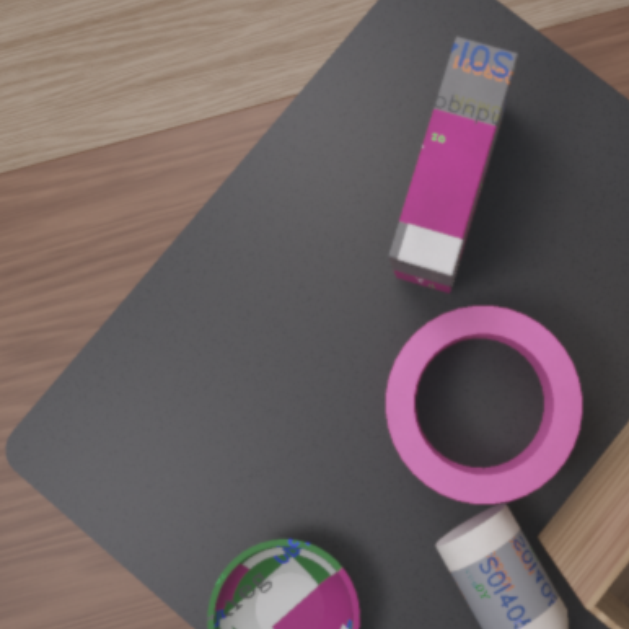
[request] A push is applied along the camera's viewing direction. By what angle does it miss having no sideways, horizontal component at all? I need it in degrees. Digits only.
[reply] 8
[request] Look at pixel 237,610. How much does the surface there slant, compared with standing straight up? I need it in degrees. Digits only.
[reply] 47
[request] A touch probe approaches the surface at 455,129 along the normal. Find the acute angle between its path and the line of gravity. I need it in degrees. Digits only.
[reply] 0
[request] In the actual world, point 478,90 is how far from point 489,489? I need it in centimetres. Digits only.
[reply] 21.1
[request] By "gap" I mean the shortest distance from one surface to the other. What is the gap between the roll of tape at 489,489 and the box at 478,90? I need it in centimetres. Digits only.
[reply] 1.4
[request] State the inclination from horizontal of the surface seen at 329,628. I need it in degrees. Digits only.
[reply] 39
